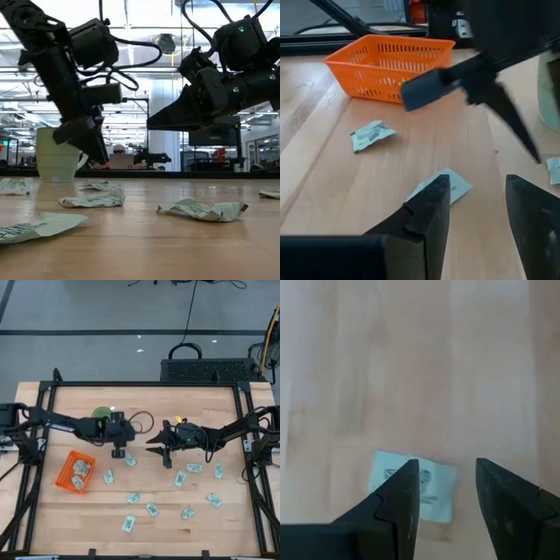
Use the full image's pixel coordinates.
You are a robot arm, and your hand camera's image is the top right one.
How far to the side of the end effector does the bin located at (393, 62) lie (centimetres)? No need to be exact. 11 to the left
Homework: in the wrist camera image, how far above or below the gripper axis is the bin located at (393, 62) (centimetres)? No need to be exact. 3 up
